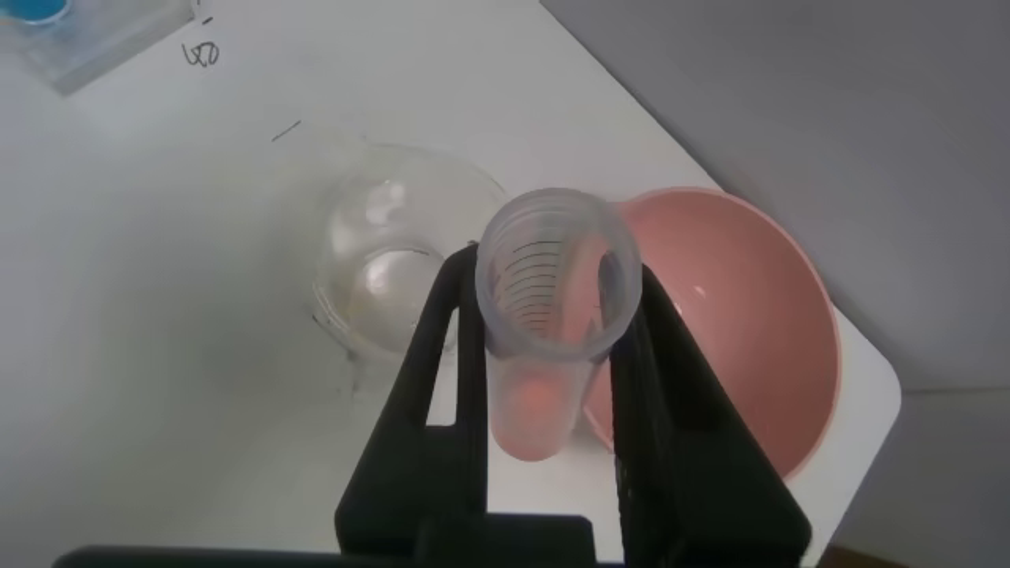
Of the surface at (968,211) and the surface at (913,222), the surface at (913,222) is lower.
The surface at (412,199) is 0.000 meters above the tabletop.
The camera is 0.282 meters above the tabletop.
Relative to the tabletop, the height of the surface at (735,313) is 0.033 meters.
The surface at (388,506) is 0.207 meters above the tabletop.
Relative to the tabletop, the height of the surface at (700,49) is 0.063 meters.
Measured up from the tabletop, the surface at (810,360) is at 0.063 meters.
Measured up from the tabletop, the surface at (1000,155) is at 0.133 meters.
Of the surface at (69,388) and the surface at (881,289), the surface at (881,289) is higher.
